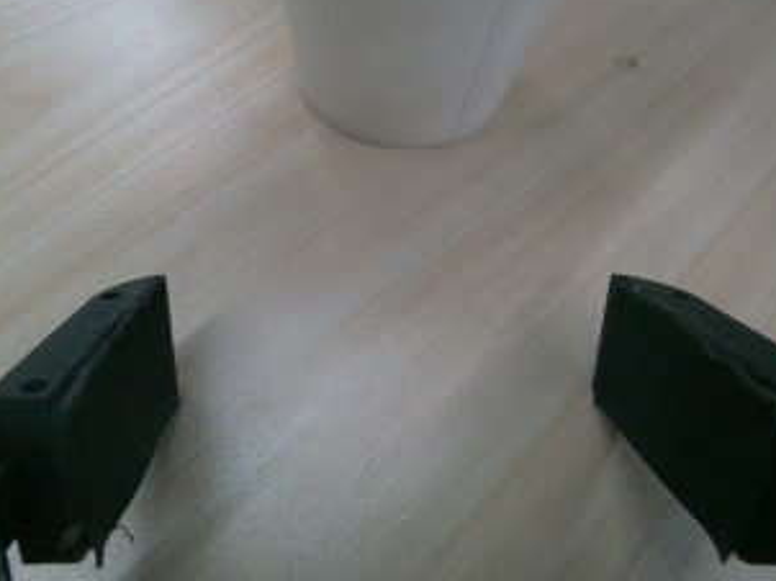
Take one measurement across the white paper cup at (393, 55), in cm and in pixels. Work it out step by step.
Real size ≈ 4.8 cm
Edges: (296, 55), (522, 55)
Size in the image = 522 - 296 = 226 px
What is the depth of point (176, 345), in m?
0.107
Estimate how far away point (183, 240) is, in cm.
12.0
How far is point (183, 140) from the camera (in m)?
0.133
